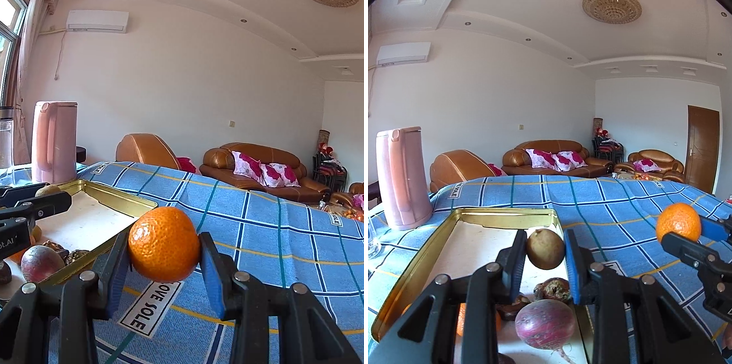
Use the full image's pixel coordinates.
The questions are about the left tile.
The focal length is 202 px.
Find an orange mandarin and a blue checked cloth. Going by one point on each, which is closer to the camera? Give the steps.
Orange mandarin: pixel (164, 243), depth ≈ 9.7 cm
Blue checked cloth: pixel (308, 254), depth ≈ 27.6 cm
Compare the depths: 9.7 < 27.6
Closer to the camera: orange mandarin
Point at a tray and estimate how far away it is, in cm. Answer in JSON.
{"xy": [127, 201], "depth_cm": 36.9}
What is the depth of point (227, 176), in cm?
224.5
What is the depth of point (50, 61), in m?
1.919
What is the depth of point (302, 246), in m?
0.298
